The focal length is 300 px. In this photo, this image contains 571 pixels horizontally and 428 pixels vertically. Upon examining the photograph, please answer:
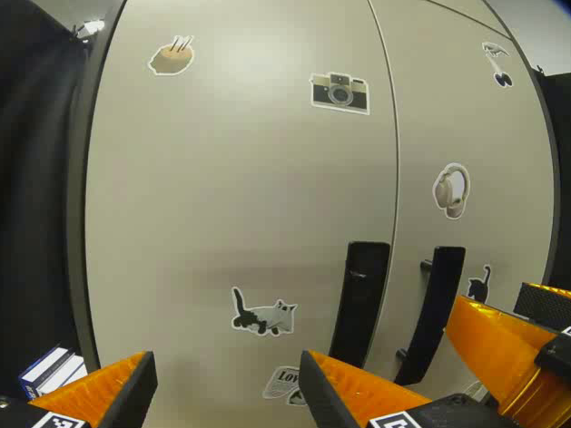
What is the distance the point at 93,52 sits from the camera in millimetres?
190

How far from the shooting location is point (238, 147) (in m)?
0.214

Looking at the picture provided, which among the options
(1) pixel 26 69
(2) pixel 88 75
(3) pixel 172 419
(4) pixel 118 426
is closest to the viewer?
(4) pixel 118 426

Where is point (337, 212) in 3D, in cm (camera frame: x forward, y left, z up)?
(22.5, -4.1, 0.1)

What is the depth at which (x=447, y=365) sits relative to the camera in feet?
0.817

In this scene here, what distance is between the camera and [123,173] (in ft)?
0.656

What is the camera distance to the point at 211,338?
0.217m

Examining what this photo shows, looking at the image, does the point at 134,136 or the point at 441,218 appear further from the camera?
the point at 441,218

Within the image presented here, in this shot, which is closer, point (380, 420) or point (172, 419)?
point (380, 420)

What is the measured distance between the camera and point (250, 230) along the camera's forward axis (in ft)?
0.712

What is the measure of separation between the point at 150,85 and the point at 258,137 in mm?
106

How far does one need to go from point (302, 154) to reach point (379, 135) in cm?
6.9

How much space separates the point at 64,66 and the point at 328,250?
1066mm

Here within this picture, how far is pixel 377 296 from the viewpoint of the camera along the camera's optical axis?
0.632 feet

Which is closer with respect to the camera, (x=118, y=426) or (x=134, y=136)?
(x=118, y=426)

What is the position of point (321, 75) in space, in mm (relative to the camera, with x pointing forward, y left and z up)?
(221, -36, 132)

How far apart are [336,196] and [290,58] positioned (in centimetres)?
13.9

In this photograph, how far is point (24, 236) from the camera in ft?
1.886

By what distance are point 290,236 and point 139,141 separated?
0.482 feet

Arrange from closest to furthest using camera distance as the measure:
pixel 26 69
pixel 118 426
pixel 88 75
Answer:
pixel 118 426
pixel 88 75
pixel 26 69

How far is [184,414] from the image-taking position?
0.730 feet

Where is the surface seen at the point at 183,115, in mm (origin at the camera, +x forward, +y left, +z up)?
(207, 77, 90)

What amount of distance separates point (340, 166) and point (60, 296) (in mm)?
951
